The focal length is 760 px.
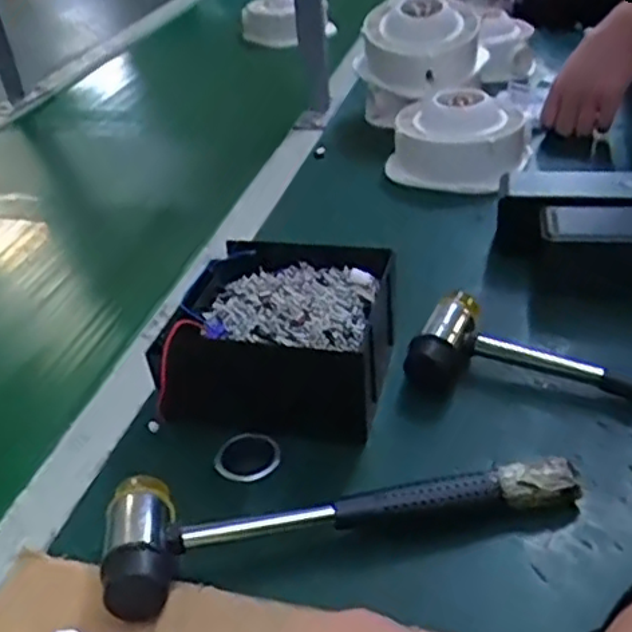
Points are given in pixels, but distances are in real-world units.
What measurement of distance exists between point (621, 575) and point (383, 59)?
2.216 feet

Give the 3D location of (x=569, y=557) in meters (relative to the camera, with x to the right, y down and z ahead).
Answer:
(0.131, 0.125, 0.390)

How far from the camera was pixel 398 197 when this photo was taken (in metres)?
0.767

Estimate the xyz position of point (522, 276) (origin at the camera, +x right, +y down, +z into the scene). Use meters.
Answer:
(0.170, -0.032, 0.619)

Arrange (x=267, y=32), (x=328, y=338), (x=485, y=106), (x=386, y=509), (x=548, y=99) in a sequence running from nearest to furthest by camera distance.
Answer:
(x=386, y=509) < (x=328, y=338) < (x=485, y=106) < (x=548, y=99) < (x=267, y=32)

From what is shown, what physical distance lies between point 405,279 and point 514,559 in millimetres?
354

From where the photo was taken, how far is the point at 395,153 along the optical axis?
0.788m

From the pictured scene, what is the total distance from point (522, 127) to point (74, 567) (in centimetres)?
63.1

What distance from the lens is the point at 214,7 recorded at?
1.994 metres

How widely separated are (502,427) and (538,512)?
9.0cm

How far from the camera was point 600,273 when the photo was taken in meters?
0.577

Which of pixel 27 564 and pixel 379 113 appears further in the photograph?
pixel 379 113

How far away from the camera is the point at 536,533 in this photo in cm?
40.8

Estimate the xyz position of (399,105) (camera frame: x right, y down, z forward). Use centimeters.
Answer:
(9.9, -24.9, 89.3)

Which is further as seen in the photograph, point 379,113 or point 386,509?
point 379,113

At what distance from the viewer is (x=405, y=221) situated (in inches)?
28.38

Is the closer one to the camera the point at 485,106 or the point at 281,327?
the point at 281,327

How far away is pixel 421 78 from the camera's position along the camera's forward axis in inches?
33.59

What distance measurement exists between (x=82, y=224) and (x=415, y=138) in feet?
1.484

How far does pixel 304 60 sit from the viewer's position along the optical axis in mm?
940

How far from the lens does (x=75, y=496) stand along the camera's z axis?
45.0cm

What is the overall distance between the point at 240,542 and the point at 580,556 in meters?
0.177

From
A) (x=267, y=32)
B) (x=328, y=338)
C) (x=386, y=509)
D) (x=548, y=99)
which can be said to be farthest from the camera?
(x=267, y=32)
